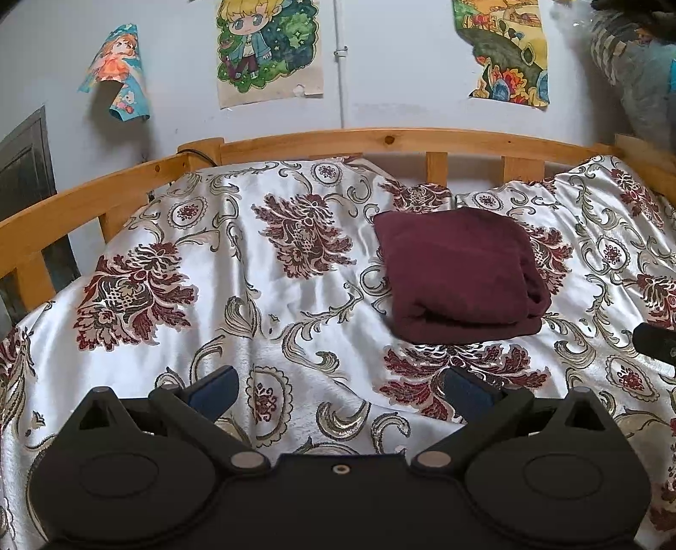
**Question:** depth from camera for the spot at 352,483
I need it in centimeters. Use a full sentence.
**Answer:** The distance from the camera to the spot at 352,483 is 5.2 centimeters.

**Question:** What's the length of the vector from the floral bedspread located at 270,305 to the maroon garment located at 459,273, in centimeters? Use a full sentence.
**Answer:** Taking depth into account, the floral bedspread located at 270,305 and the maroon garment located at 459,273 are 21.3 centimeters apart.

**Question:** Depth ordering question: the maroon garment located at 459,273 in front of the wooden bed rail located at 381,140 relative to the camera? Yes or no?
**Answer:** Yes.

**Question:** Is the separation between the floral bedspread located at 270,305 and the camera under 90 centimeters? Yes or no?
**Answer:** Yes.

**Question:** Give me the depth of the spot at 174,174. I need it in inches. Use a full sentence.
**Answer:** Along the camera's viewing axis, the spot at 174,174 is 23.2 inches out.

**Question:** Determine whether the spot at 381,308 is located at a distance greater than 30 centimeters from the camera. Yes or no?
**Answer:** Yes.

